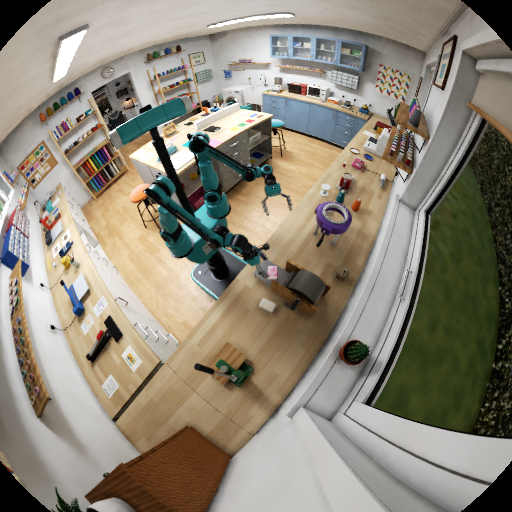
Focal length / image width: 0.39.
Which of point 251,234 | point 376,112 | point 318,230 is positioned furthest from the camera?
point 376,112

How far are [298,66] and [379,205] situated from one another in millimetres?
3551

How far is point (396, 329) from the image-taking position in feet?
1.78

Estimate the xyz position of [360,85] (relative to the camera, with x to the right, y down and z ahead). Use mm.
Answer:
(1964, -3204, 2350)

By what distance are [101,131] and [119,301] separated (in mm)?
3827

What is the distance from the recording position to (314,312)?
94.9 cm

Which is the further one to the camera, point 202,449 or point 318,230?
point 318,230

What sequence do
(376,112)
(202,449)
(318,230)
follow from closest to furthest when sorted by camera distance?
(202,449), (318,230), (376,112)

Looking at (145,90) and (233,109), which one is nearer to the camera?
(233,109)

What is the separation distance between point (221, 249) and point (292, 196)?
4.363 feet

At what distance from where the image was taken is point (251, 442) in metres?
0.67

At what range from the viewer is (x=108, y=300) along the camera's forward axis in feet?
3.76

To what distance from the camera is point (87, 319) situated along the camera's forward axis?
107.3 cm

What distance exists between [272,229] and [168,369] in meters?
1.91

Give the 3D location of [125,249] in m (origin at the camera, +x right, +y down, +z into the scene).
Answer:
(-1.885, -0.094, 2.426)

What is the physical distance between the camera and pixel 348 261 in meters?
1.19

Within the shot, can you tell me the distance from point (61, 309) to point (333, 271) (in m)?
2.26

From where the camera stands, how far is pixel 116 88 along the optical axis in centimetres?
388.2

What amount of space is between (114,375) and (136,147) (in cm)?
544.2

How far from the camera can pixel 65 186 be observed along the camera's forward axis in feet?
8.31

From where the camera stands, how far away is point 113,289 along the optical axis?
140.6cm

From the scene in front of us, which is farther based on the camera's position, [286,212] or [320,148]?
[320,148]

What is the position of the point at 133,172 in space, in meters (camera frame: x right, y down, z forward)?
(-2.643, -1.801, 3.432)
